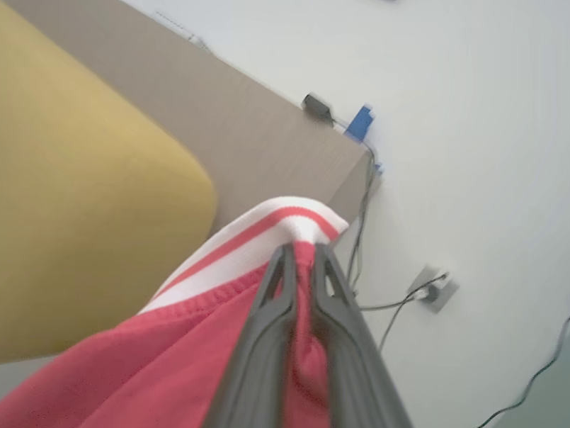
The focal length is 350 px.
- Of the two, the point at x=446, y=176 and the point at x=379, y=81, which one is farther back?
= point at x=379, y=81
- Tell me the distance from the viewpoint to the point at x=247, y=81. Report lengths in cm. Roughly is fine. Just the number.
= 79
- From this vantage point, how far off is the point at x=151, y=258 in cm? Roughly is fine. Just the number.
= 65
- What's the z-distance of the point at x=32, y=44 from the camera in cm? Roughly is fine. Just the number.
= 65
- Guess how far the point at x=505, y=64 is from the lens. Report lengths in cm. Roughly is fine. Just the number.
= 80
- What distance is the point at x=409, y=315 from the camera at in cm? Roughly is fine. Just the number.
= 78
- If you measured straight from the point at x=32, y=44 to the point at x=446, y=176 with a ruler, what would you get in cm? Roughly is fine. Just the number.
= 89
